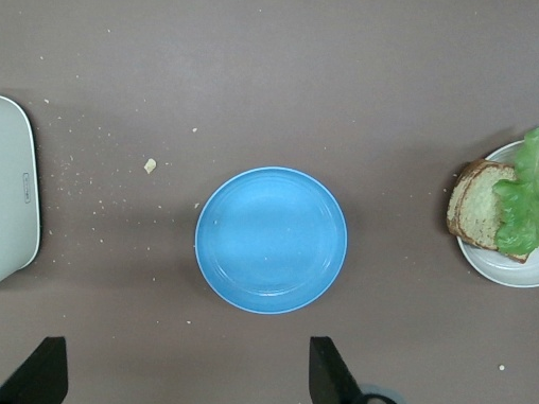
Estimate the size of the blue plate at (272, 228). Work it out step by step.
Actual size ≈ 19.8 cm
Edges: (195, 240), (346, 240)
Apparent size = 346 − 195 = 151 px
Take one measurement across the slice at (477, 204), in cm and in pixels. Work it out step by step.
Actual size ≈ 10.6 cm
Edges: (468, 243), (489, 161)
Apparent size = √((489 − 468)² + (243 − 161)²) = 85 px
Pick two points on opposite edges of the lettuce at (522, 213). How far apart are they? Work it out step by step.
Actual size ≈ 13.8 cm
Edges: (522, 145), (522, 253)
Apparent size = 253 − 145 = 108 px
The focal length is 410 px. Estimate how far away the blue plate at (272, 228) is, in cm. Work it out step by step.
Distance = focal length × actual size ÷ apparent size = 410 × 19.8 ÷ 151 = 53.8 cm
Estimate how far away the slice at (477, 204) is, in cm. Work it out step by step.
Distance = focal length × actual size ÷ apparent size = 410 × 10.6 ÷ 85 = 51.1 cm
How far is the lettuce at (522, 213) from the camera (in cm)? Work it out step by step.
Distance = focal length × actual size ÷ apparent size = 410 × 13.8 ÷ 108 = 52.4 cm
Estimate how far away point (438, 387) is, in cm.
59.4
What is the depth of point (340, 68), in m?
0.526
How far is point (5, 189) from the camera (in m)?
0.458
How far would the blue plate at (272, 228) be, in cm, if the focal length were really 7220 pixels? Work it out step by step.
Distance = focal length × actual size ÷ apparent size = 7220 × 19.8 ÷ 151 = 946.7 cm
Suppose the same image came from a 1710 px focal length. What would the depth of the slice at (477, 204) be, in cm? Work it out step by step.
Distance = focal length × actual size ÷ apparent size = 1710 × 10.6 ÷ 85 = 213.2 cm
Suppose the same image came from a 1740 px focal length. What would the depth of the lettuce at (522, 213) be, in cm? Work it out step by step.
Distance = focal length × actual size ÷ apparent size = 1740 × 13.8 ÷ 108 = 222.3 cm
